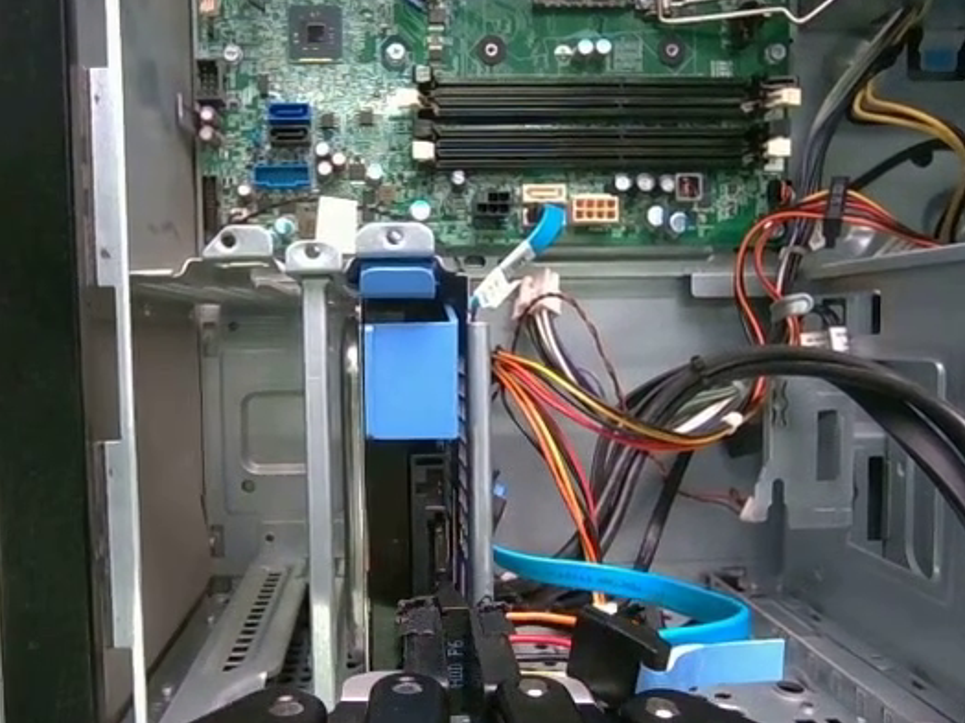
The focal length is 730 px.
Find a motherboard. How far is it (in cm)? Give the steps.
Location: (452, 76)
Edges: (197, 86), (778, 86)
Size in the image = 778 - 197 = 581 px
Actual size: about 23.1 cm
Depth = focal length * actual size / size in the image = 730 * 23.1 / 581 = 29.0 cm
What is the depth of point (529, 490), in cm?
32.1
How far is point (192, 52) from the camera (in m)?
0.29
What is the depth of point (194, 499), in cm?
29.1
